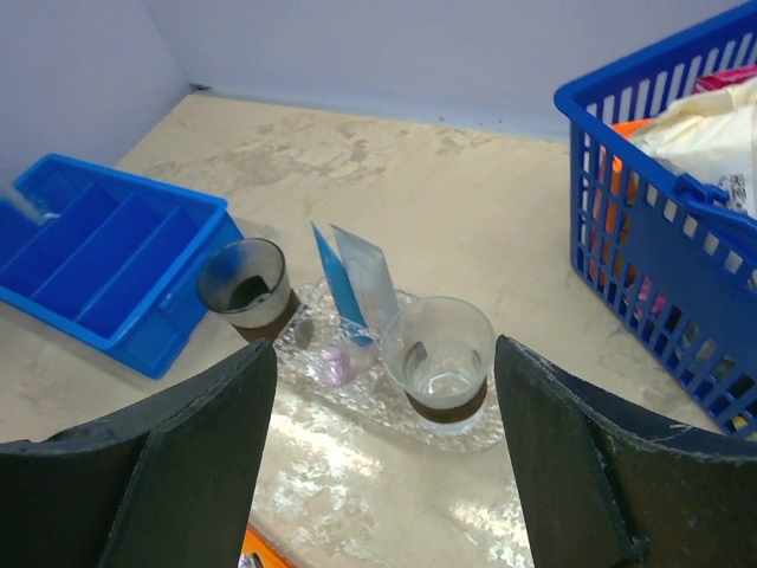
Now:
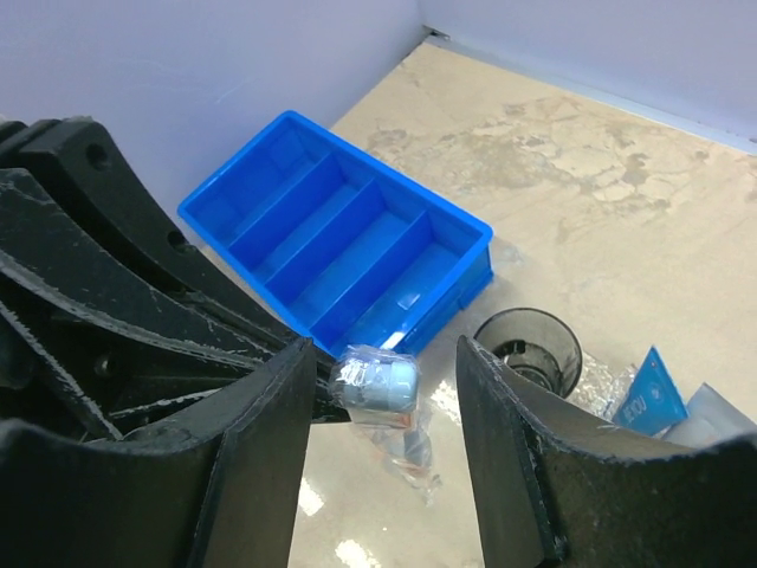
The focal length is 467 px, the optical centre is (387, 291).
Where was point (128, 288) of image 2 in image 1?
out of view
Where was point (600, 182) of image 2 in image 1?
[334, 165]
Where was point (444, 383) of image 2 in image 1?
[217, 345]
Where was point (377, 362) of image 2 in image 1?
moved
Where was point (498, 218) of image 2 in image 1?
[256, 208]
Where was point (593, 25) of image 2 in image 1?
[307, 54]
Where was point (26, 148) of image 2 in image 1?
moved
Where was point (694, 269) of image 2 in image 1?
[406, 208]
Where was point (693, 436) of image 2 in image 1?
[354, 279]
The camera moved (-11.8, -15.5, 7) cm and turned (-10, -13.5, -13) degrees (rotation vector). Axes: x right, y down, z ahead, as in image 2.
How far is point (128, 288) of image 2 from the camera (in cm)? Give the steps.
Same point in image 1: out of view, so can't triangulate
Depth ≈ 12.5 cm
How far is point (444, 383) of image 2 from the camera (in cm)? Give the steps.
Same point in image 1: (217, 345)
Lens distortion: small
Corrected for the turn = (217, 345) rotated by (10, 13.5, 13) degrees = (335, 237)
Disparity in y = 237 − 383 = -146 px
Pixels from centre = 237 − 291 = -54 px
Depth = (focal length × move down − pixels from centre × move ahead) / disparity = (467 × (-15.5) − (-54) × 7) / (-146) = (-7238.5 − (-378)) / (-146) = -6860.5 / (-146) = 47.0 cm
